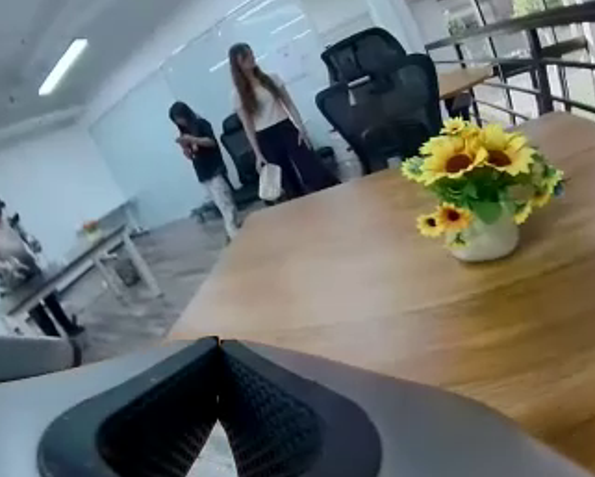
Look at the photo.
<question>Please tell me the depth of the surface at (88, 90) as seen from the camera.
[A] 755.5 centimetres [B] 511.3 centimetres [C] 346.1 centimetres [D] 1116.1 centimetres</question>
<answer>[C]</answer>
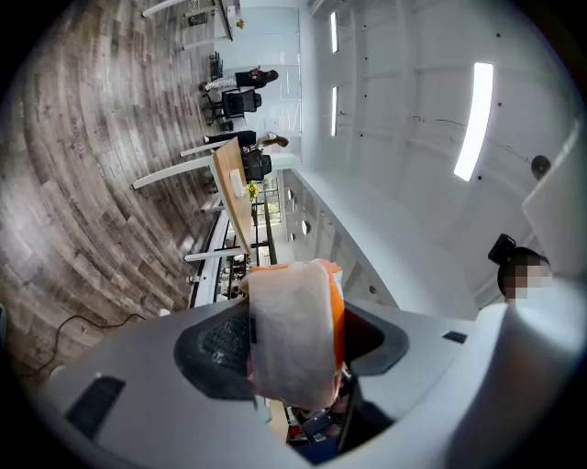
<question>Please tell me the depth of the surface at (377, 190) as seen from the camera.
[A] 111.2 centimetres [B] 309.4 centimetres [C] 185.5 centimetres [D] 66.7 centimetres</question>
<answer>[B]</answer>
